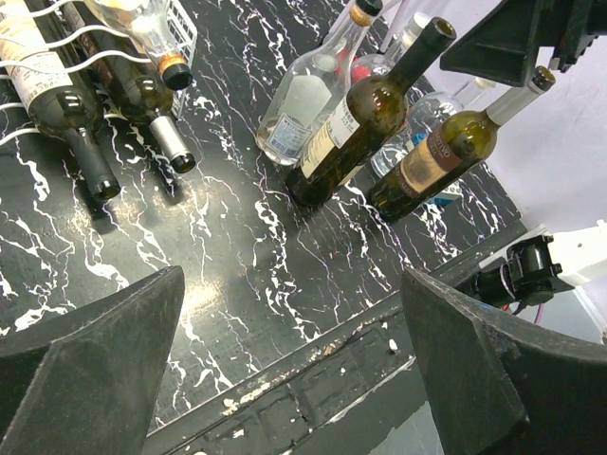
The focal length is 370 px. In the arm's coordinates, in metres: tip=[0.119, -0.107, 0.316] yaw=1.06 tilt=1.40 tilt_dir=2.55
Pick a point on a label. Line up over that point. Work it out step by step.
Label: pixel (429, 163)
Where the gripper would land: (171, 373)
Offset right in the picture ≈ 0.276 m
Offset up in the picture ≈ 0.268 m
Picture right, in the arm's axes = (cos(yaw), sin(yaw)) = (cos(1.06), sin(1.06)) = (0.489, 0.872)
Picture up, in the arm's axes = (-sin(yaw), cos(yaw)) = (-0.872, 0.489)
Move = offset right × picture right + offset up × picture up = 0.276 × (0.489, 0.872) + 0.268 × (-0.872, 0.489) = (-0.099, 0.372) m
Target = tip + move = (0.119, -0.107) + (-0.099, 0.372) = (0.020, 0.265) m
Distance to move = √((-0.099)² + 0.372²) = 0.385 m
Lined up before moving (within 0.02 m)? 0.385 ≥ 0.02, so no
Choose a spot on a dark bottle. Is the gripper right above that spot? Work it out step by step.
Dark bottle: pixel (137, 92)
Where the gripper would land: (171, 373)
Offset right in the picture ≈ -0.098 m
Offset up in the picture ≈ 0.303 m
Picture right, in the arm's axes = (cos(yaw), sin(yaw)) = (cos(1.06), sin(1.06)) = (0.489, 0.872)
Picture up, in the arm's axes = (-sin(yaw), cos(yaw)) = (-0.872, 0.489)
Move = offset right × picture right + offset up × picture up = -0.098 × (0.489, 0.872) + 0.303 × (-0.872, 0.489) = (-0.312, 0.063) m
Target = tip + move = (0.119, -0.107) + (-0.312, 0.063) = (-0.193, -0.044) m
Distance to move = √((-0.312)² + 0.063²) = 0.318 m
Lined up (within 0.02 m)? 0.318 ≥ 0.02, so no
